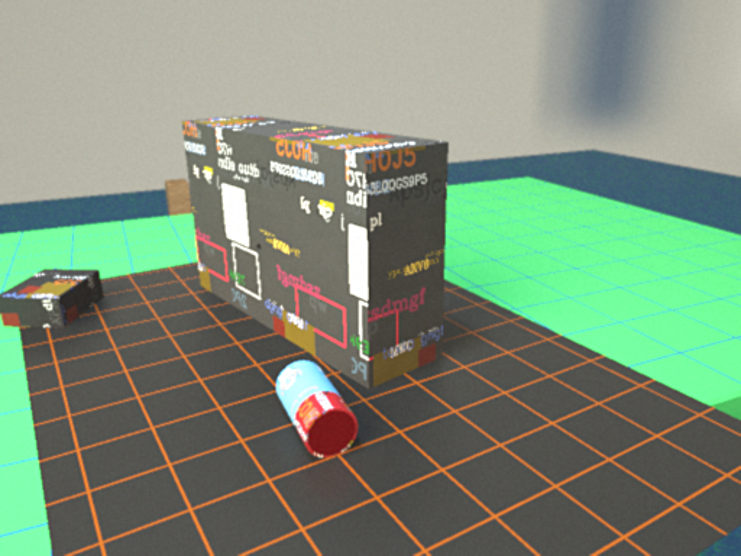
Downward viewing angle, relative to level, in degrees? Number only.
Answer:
20
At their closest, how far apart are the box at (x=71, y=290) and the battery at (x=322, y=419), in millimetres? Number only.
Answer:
194
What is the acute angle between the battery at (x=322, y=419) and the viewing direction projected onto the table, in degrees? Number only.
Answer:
23
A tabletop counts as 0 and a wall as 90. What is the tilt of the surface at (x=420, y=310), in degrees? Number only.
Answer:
90
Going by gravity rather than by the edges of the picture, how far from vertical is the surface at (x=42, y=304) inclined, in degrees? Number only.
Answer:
2
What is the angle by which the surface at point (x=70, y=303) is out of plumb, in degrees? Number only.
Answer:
0
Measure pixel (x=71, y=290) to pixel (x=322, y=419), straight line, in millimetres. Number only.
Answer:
250
